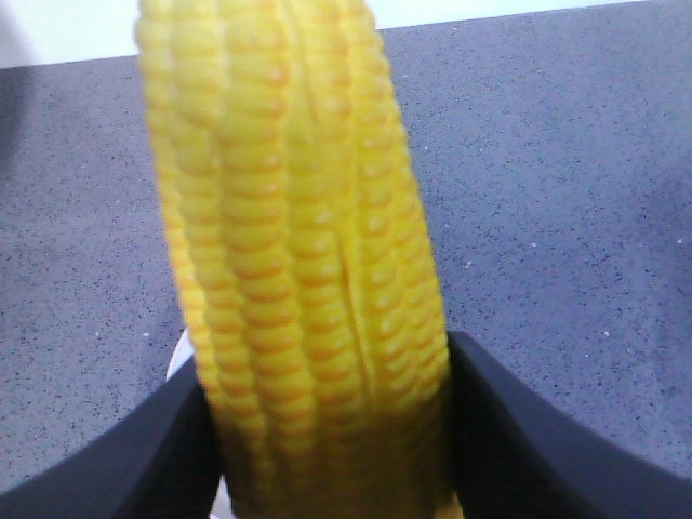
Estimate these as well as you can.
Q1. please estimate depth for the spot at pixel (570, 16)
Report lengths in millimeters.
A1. 524 mm from the camera.

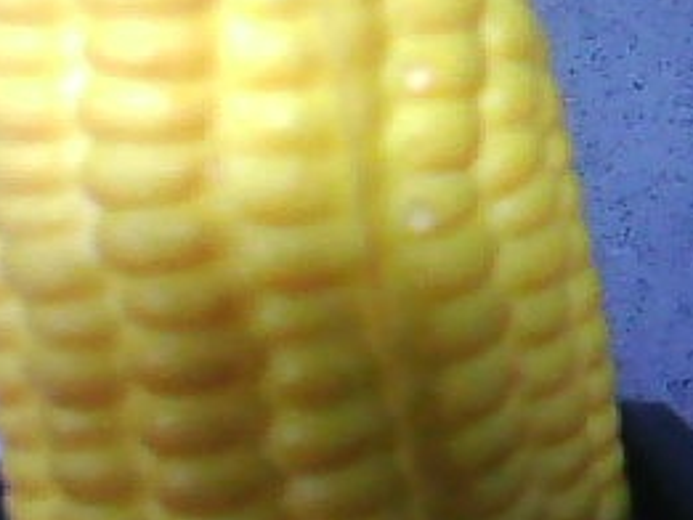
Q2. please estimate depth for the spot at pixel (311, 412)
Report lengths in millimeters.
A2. 84 mm from the camera.

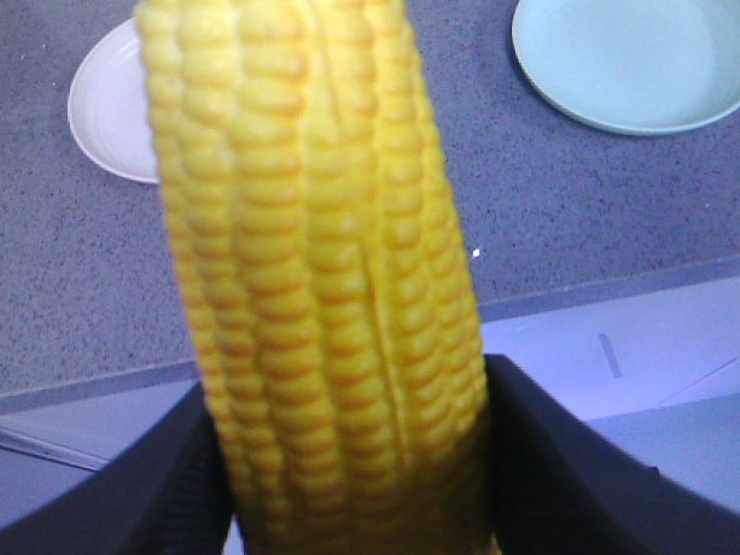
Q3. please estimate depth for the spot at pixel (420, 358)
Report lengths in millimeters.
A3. 90 mm from the camera.

